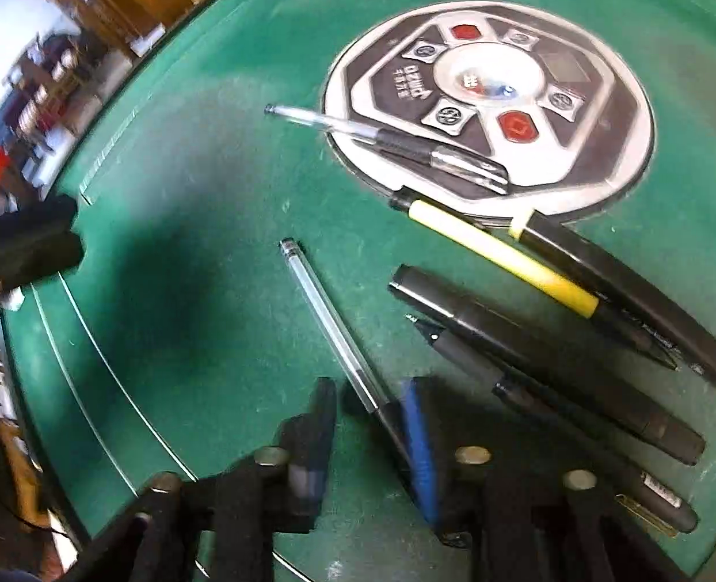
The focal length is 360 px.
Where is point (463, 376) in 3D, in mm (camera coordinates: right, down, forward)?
(39, 32, 125)

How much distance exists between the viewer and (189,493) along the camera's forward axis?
0.07 m

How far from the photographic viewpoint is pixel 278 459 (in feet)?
0.25

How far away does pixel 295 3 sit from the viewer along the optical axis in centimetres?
24.8

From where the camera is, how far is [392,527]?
4.52 inches

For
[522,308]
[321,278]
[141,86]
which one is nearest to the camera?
[522,308]

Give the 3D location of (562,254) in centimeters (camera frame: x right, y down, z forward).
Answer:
(7.5, -1.4, 11.4)

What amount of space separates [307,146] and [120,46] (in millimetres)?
1017

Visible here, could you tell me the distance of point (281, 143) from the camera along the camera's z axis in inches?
7.30

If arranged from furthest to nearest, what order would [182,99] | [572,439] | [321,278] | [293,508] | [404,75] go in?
[182,99] > [404,75] > [321,278] > [572,439] > [293,508]

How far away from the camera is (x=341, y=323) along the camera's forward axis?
0.473 ft

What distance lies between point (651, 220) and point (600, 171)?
0.03 metres

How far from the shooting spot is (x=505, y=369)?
0.388 ft

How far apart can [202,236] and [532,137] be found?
179mm

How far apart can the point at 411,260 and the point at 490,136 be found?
0.07 meters

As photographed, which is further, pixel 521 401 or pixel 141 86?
pixel 141 86

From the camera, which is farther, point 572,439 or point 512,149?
point 512,149

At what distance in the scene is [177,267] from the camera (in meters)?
0.18

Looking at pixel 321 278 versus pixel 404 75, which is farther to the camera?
pixel 404 75

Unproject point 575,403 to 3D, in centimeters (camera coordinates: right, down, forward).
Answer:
(7.8, 4.0, 10.5)

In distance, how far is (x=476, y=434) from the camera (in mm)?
117

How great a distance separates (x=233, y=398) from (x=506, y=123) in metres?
0.18

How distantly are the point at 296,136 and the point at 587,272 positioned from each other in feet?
0.53
